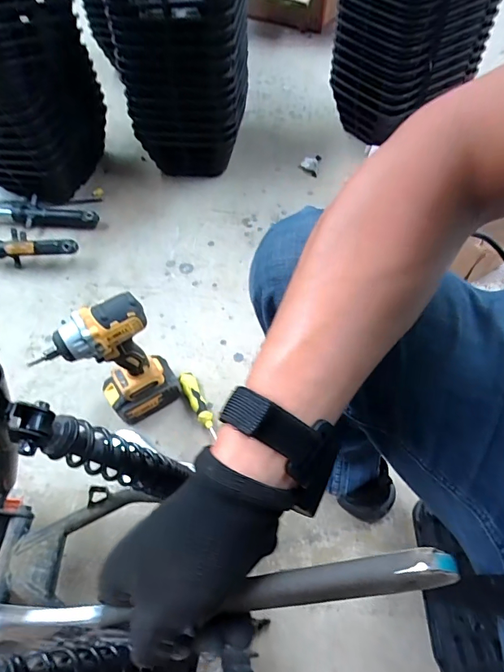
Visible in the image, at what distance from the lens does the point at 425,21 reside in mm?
963

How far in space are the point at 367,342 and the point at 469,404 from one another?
136 mm

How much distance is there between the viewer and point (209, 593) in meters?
0.181

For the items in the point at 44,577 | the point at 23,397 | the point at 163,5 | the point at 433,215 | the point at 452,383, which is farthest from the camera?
the point at 163,5

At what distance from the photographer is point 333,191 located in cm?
111.7

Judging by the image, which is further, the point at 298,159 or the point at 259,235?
the point at 298,159

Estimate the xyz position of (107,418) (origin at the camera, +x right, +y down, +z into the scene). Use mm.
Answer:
(-268, 156, 733)

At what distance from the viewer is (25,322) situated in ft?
2.902

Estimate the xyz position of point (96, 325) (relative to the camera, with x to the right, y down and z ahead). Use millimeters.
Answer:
(-207, -10, 541)

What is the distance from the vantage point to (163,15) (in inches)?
34.30

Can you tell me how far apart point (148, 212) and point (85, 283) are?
277mm

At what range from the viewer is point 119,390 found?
0.677m

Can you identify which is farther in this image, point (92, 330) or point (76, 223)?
point (76, 223)

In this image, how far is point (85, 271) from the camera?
0.944m

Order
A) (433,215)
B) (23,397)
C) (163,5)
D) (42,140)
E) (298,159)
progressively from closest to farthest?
(433,215) → (23,397) → (163,5) → (42,140) → (298,159)

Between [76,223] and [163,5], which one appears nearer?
[163,5]

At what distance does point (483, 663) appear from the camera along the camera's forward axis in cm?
42.8

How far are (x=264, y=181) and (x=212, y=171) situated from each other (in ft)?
0.464

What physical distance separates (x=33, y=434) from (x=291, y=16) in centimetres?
182.1

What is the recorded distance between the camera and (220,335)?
0.843 metres

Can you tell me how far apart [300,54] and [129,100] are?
2.797ft

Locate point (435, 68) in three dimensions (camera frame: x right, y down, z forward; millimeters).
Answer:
(442, -639, 1063)

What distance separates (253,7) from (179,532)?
1.916 meters
